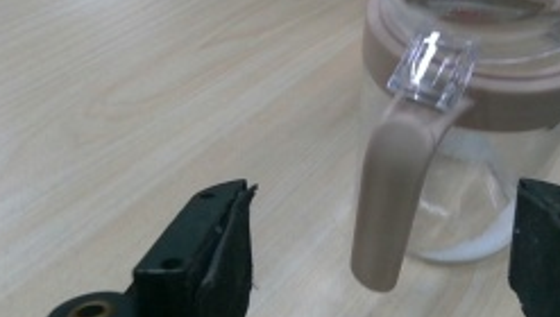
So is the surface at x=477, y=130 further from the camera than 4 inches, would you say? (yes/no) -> yes
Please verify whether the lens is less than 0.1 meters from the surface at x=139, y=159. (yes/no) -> no
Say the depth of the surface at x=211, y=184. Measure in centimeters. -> The surface at x=211, y=184 sits about 23.5 centimeters away.
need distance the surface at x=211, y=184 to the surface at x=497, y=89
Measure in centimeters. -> Looks like 14.2 centimeters.
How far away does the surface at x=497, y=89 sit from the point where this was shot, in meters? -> Close to 0.129 meters.
